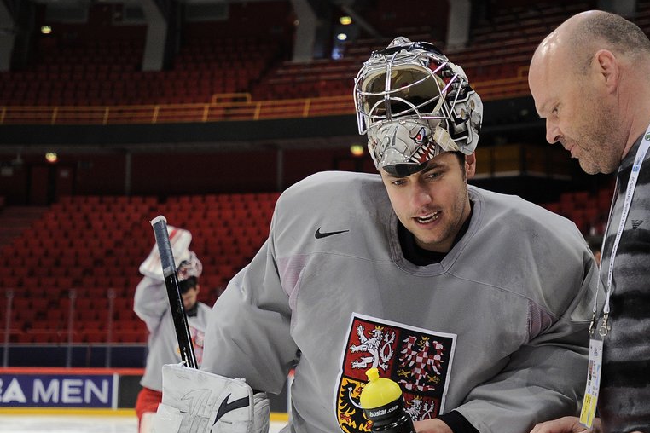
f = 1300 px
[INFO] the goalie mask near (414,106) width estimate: 0.7 feet
